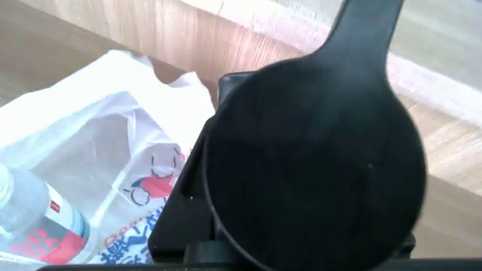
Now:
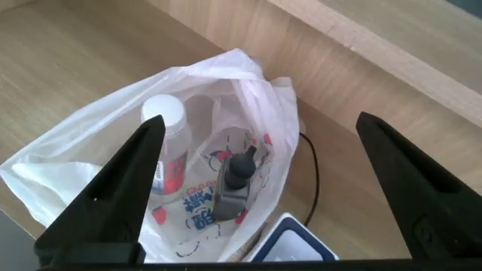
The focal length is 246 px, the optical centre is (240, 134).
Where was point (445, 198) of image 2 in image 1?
on the gripper
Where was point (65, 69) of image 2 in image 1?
out of view
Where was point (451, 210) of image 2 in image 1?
on the gripper
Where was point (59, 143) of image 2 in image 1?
out of view
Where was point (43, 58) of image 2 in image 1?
out of view
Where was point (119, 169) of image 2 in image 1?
on the gripper
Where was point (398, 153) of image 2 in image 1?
on the gripper
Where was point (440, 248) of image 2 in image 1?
on the gripper
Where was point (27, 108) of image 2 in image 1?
out of view
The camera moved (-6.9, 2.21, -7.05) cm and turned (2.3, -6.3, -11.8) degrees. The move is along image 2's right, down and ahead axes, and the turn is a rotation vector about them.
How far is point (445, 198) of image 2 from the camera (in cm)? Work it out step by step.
Match in image 1: it moves with the camera, so can't triangulate
Depth: about 7.5 cm
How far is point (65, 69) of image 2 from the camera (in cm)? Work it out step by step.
Match in image 1: out of view, so can't triangulate
Depth: about 44.5 cm
